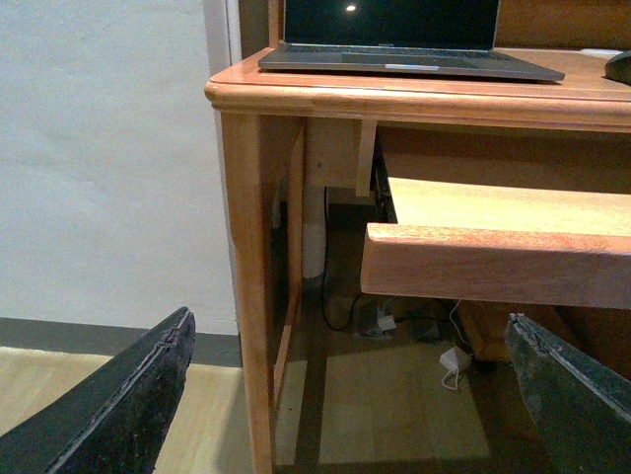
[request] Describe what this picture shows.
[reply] A laptop sits open on a wooden desk with a drawer pulled out, while cables and adapters lie on the floor underneath, and two dark gripper fingers show at the lower edges.
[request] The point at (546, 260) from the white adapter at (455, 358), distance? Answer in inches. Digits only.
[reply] 31.3
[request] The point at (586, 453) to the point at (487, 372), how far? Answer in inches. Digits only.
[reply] 39.6
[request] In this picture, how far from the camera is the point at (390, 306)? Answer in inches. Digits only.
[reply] 45.5
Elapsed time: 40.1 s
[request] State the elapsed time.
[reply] 40.1 s
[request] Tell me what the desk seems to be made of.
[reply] Wood
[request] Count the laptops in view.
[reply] There is one laptop.
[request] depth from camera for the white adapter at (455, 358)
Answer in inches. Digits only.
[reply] 38.0
